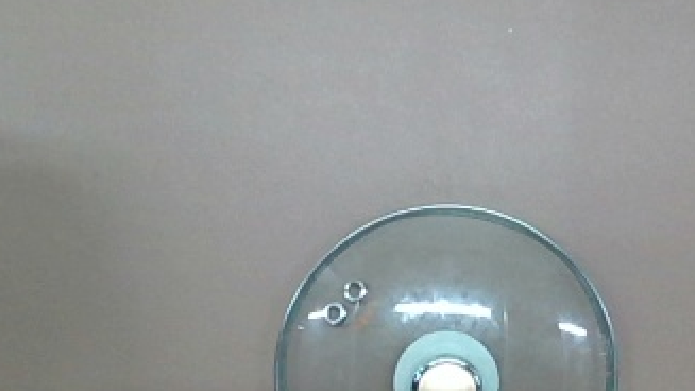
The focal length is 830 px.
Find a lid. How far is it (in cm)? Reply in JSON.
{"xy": [447, 347], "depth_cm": 57.5}
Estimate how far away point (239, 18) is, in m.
0.57
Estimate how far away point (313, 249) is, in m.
0.58
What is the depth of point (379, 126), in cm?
57.6
